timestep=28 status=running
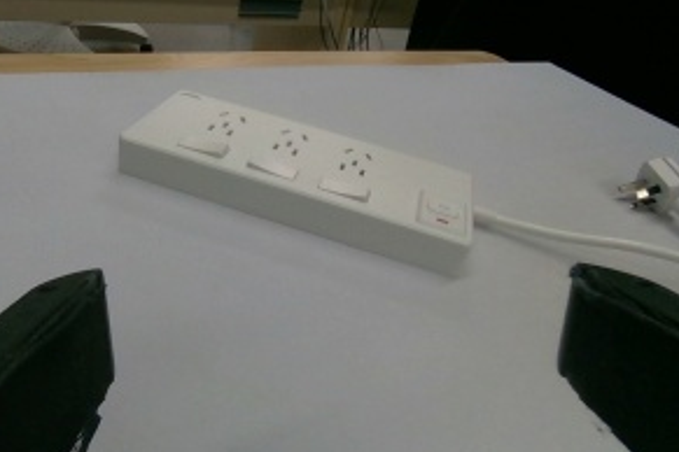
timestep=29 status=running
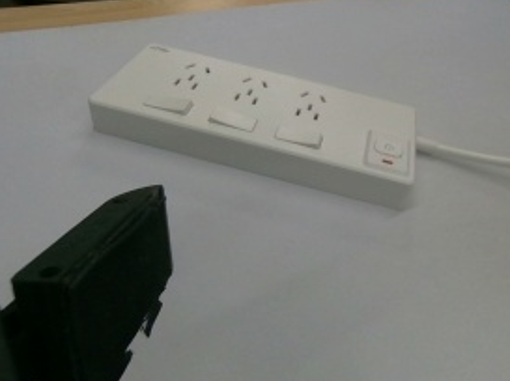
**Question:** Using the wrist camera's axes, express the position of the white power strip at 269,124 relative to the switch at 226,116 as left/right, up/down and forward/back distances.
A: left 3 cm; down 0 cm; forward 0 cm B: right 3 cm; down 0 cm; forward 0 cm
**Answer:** B

